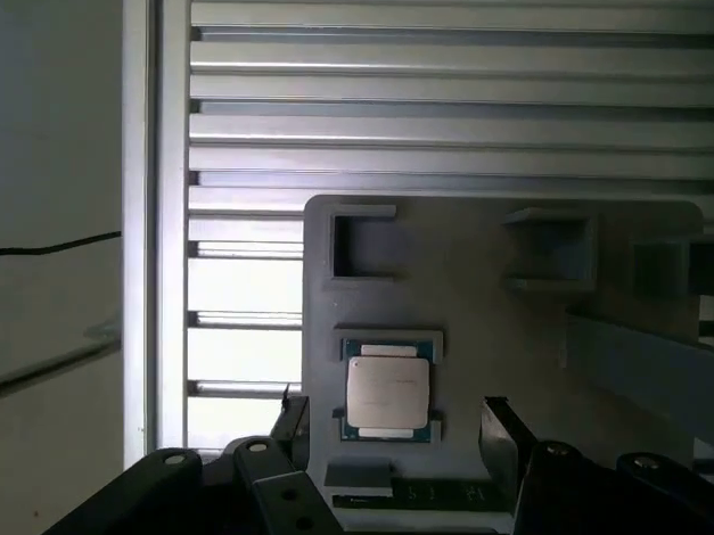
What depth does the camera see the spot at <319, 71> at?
250 mm

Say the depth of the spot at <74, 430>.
1115 mm

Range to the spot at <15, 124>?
1102 mm

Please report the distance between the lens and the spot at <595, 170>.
248 mm

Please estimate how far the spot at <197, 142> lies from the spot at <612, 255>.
237 mm

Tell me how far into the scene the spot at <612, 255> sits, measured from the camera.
242 mm

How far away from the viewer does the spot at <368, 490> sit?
225 mm

